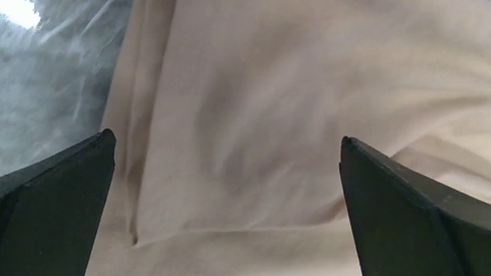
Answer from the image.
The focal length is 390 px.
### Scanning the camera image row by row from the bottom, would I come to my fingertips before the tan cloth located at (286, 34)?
Yes.

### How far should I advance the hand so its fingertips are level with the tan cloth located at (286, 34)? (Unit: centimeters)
I'd say 4.6 centimeters.

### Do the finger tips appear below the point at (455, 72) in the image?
Yes.

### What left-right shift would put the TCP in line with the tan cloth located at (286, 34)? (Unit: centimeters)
Just about 2.4 centimeters right.

